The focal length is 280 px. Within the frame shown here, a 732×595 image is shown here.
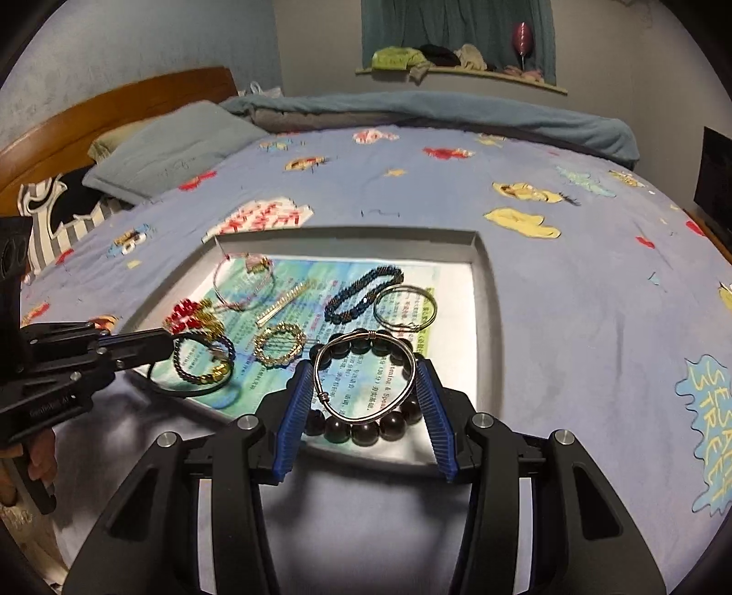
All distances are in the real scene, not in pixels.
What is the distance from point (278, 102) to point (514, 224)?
3.899ft

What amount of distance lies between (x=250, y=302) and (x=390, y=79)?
2.19 metres

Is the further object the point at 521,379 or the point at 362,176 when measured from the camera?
the point at 362,176

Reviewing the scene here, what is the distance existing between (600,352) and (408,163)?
510 millimetres

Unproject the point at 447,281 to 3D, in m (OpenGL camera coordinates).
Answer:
(0.072, 0.016, -0.231)

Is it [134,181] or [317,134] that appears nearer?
[134,181]

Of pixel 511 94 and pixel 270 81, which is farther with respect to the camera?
pixel 270 81

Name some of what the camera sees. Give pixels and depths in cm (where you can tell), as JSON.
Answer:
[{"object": "grey tray", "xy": [486, 293], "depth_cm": 18.5}, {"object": "black bead bracelet", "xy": [366, 428]}, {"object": "silver wire bangle", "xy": [365, 376]}]

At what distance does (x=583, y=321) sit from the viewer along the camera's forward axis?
0.578ft

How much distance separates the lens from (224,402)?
0.547 ft

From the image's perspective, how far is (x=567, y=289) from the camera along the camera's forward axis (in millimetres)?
206

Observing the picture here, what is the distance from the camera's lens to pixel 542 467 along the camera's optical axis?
61 mm

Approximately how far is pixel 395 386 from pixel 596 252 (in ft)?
0.94

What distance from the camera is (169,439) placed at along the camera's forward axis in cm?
6.3

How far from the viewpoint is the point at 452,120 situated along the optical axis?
839 millimetres

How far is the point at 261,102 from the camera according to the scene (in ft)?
3.29

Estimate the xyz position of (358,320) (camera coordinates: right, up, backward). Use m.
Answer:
(-0.003, -0.015, -0.214)

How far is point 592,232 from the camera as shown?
0.913ft
